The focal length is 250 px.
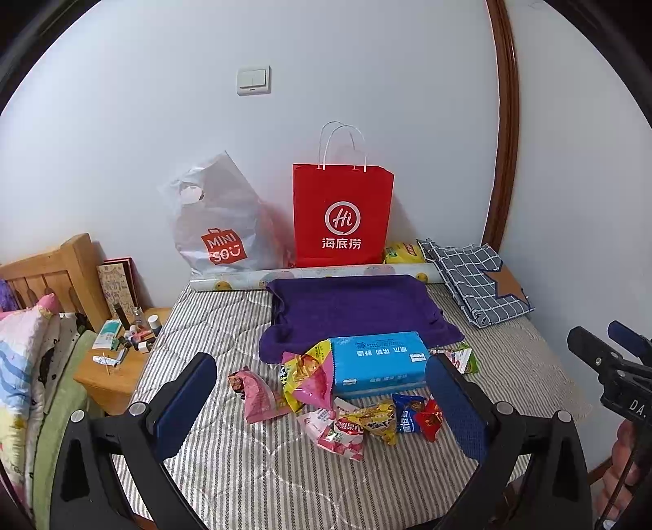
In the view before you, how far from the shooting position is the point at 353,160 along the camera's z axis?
0.620m

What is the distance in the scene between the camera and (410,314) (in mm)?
511

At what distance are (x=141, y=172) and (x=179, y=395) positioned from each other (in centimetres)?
77.1

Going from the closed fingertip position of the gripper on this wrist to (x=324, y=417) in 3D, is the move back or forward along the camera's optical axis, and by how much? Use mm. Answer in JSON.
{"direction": "forward", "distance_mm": 163}

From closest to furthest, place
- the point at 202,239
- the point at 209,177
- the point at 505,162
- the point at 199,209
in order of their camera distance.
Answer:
the point at 209,177
the point at 199,209
the point at 202,239
the point at 505,162

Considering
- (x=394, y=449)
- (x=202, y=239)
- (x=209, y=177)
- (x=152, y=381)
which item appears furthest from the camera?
(x=202, y=239)

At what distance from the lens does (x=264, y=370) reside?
15.35 inches

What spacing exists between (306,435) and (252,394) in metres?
0.092

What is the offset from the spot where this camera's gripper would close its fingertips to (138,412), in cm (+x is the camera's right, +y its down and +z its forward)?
(-6.1, 0.8, -7.2)

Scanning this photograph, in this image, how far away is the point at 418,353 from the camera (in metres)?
0.350

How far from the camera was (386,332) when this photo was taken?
1.533ft

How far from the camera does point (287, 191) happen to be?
0.649 metres

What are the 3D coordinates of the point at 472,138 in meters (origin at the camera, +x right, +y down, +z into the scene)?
(0.482, -0.465, 0.591)

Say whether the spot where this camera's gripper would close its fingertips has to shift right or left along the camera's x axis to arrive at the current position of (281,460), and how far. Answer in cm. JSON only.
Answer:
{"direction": "left", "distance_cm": 5.0}

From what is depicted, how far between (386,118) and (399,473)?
770 millimetres

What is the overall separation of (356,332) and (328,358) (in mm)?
140

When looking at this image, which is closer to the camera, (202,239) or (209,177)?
(209,177)

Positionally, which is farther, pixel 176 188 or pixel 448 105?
pixel 448 105

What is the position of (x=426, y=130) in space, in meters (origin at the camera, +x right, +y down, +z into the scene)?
(0.306, -0.445, 0.581)

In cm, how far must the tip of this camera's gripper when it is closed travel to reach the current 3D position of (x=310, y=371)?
21.9

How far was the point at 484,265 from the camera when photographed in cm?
63.7

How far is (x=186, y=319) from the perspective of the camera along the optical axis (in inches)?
18.96

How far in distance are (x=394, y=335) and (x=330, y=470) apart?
0.750ft

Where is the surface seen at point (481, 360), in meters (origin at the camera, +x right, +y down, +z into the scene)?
(0.313, 0.150, 0.400)

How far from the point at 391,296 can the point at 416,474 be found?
39.9 centimetres

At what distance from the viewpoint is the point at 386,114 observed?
21.81 inches

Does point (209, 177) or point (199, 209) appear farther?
point (199, 209)
